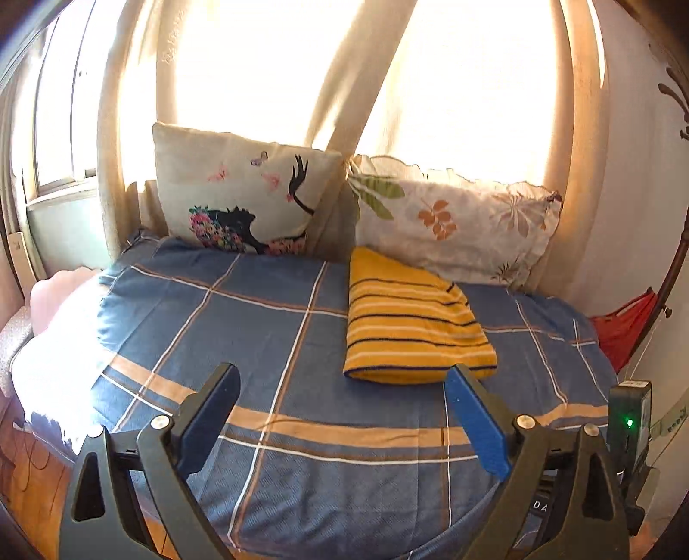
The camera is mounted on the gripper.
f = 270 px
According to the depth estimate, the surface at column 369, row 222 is 0.512m from the camera.
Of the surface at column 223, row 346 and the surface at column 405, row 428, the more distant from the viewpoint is the surface at column 223, row 346.
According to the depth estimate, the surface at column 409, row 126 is 0.422m from the camera.
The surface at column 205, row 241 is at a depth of 0.508m.
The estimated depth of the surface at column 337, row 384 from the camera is 0.327m.
